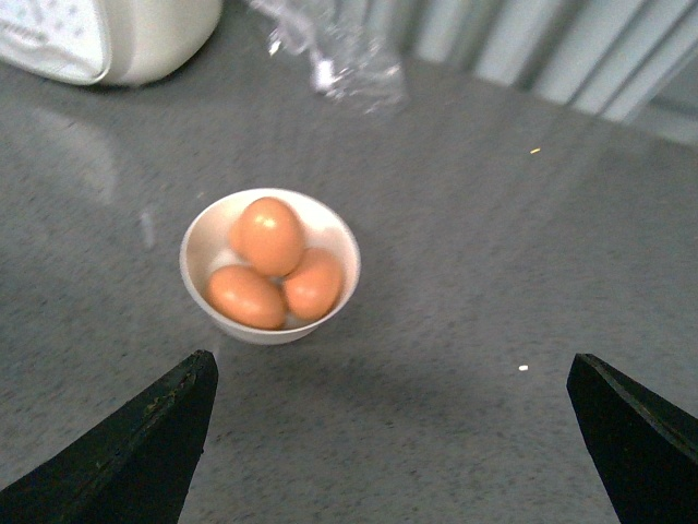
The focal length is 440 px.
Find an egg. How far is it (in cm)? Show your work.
Pixel: (238, 294)
Edge pixels: (209, 278), (284, 315)
Size in the image = √((284 - 209)² + (315 - 278)²) = 84 px
True size ≈ 5.7 cm
Depth = focal length · true size / size in the image = 440 · 5.7 / 84 = 29.9 cm
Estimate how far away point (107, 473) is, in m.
0.06
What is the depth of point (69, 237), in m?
0.32
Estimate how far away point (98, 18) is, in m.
0.34
